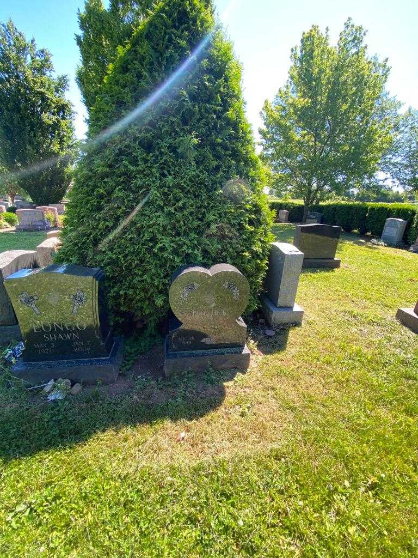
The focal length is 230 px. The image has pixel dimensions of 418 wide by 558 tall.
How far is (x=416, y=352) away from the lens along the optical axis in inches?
137

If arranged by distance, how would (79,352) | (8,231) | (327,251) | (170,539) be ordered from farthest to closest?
(8,231) → (327,251) → (79,352) → (170,539)

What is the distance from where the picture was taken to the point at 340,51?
14031mm

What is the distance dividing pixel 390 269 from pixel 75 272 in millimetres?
8847

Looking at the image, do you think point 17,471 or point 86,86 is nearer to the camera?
point 17,471

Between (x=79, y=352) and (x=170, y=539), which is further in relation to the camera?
(x=79, y=352)

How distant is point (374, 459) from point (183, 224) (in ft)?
10.5

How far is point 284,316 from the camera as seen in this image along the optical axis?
13.7 ft

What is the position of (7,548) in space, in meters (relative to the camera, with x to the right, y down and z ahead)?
(-1.30, 1.73, 1.49)

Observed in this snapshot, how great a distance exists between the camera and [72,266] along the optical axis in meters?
2.89

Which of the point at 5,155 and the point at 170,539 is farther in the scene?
the point at 5,155

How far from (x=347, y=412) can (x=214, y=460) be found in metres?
1.55

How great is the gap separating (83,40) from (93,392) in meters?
14.5

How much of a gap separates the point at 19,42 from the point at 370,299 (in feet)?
83.2

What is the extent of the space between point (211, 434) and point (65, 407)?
63.5 inches

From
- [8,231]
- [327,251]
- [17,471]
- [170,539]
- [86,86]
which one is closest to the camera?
[170,539]

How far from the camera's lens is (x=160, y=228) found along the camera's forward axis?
306cm

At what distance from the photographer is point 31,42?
15930 mm

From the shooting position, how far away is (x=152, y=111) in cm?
309

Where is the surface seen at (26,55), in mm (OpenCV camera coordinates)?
(-12389, -15121, 15742)

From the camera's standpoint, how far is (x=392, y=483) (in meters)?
1.92

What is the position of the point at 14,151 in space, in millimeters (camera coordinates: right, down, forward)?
(-12955, -8485, 15492)

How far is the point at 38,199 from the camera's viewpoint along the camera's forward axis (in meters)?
17.4
